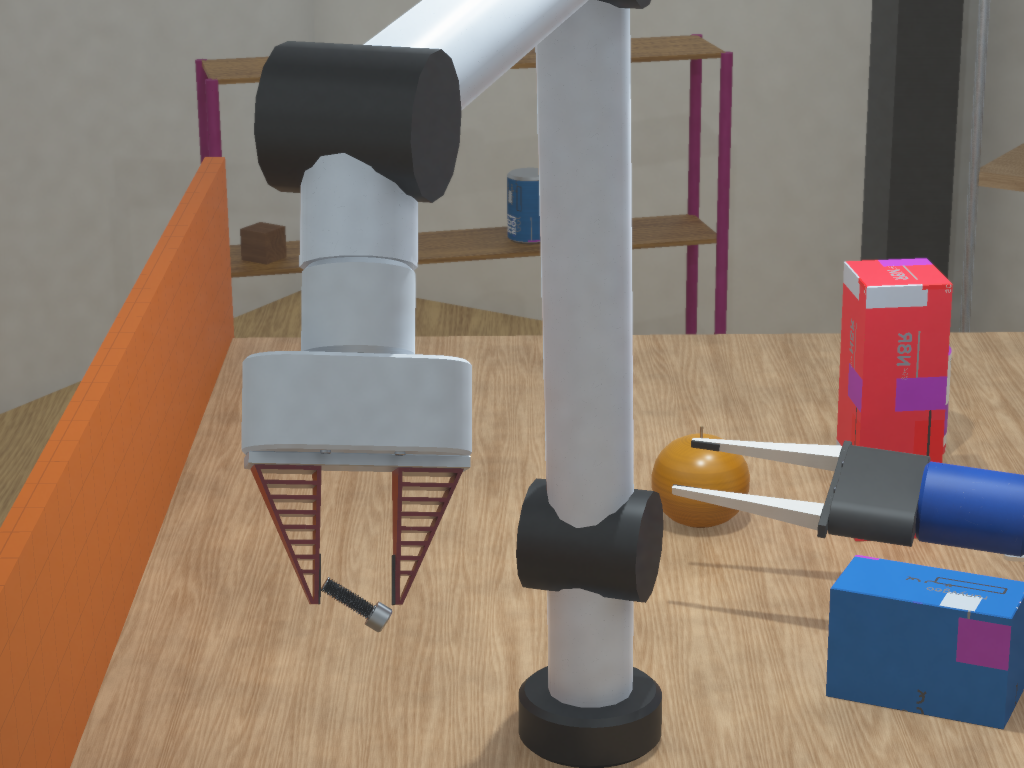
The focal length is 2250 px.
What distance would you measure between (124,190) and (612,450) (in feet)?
11.99

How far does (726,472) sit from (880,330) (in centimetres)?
16.5

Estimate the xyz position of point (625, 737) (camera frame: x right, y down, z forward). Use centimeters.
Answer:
(7.2, 22.4, 142.8)

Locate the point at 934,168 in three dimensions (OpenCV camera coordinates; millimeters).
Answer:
(821, -419, 4379)

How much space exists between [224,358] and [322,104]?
1.20 m

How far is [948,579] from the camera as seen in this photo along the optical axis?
1509 millimetres

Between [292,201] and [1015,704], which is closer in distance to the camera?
[1015,704]

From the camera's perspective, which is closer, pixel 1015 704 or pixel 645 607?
pixel 1015 704

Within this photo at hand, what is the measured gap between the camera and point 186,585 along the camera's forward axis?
1.71 metres

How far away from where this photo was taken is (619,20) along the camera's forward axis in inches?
50.43

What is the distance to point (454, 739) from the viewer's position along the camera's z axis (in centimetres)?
147.2

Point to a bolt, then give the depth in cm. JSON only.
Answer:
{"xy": [354, 602], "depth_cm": 102.6}

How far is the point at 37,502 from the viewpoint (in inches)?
54.18

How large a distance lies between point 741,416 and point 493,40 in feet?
3.18

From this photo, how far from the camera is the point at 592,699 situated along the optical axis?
143.6cm

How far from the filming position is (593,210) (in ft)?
4.31

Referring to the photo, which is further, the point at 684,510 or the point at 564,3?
the point at 684,510

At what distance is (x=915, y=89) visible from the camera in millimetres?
4328
